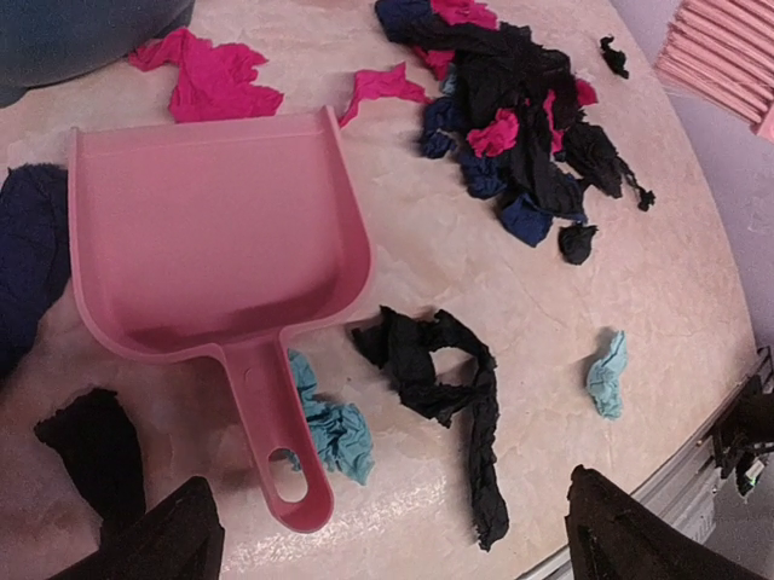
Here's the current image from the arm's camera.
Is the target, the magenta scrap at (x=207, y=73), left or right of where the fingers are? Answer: Left
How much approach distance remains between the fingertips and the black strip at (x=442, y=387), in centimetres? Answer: 10.6 centimetres
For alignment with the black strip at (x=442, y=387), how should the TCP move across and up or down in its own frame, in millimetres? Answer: Right by 26 millimetres; down by 50 millimetres
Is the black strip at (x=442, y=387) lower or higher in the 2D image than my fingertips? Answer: Higher
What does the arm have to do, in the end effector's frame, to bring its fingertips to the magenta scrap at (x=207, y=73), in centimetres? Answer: Left by 10.0 centimetres; up by 10.7 centimetres; forward by 17.1 centimetres
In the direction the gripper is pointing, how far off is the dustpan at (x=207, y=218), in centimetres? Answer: 13.6 centimetres
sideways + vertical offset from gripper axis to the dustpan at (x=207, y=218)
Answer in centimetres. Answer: Left by 9.2 centimetres; up by 3.1 centimetres
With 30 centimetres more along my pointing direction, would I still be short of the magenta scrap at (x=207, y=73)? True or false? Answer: False
